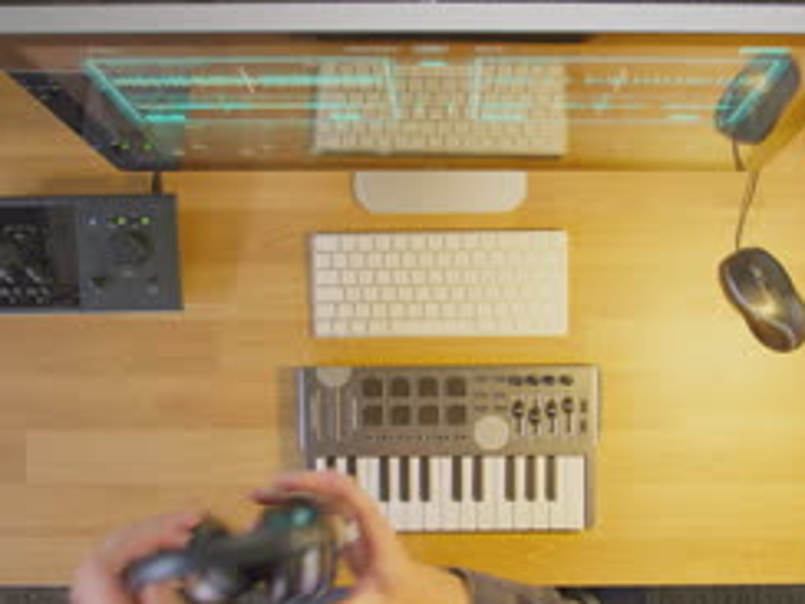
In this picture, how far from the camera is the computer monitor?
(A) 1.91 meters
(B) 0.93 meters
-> B
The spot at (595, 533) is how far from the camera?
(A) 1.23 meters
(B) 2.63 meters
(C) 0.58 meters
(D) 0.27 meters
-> A
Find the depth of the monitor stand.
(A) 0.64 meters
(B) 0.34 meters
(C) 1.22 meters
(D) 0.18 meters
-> C
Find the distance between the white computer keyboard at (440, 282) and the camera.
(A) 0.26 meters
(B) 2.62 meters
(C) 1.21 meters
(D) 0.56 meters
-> C
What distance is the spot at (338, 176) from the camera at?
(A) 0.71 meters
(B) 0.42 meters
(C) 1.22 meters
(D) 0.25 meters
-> C
